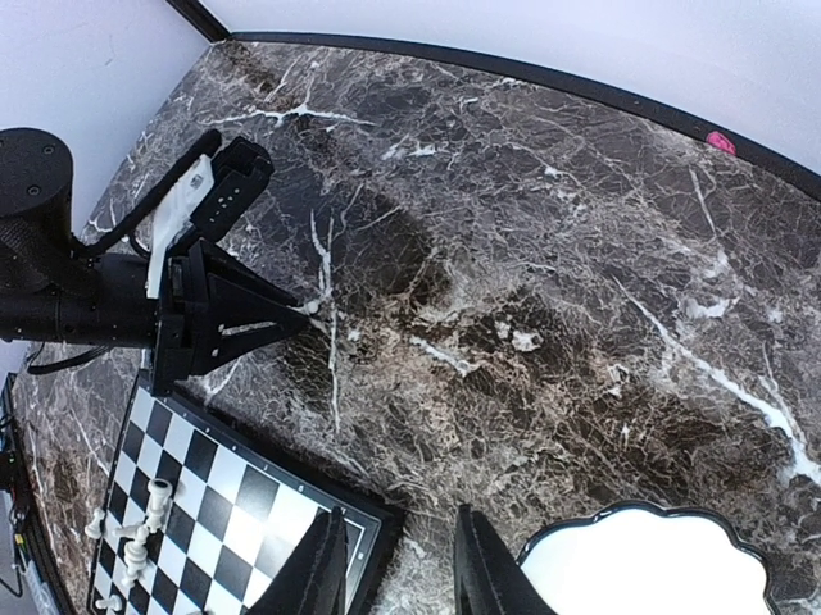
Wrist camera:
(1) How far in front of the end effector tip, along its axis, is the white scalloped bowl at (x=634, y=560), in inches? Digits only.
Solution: 1.1
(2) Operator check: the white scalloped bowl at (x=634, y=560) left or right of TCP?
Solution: right
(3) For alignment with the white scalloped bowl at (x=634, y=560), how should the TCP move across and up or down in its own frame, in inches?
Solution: 4.0 right and 3.1 down
